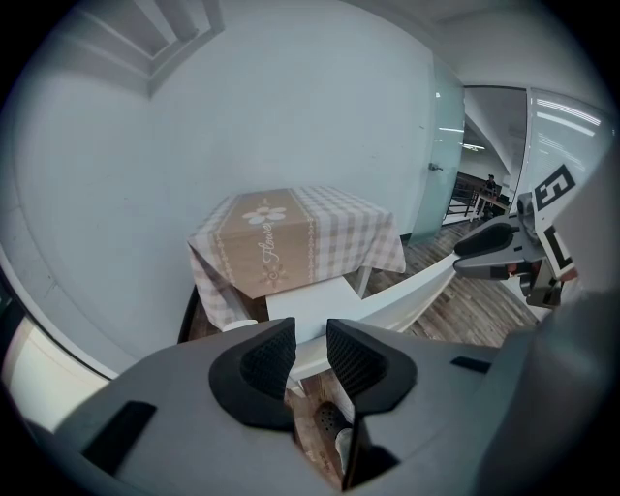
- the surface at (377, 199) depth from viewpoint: 1319 mm
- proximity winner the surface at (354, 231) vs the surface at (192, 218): the surface at (354, 231)
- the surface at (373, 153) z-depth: 1079 mm
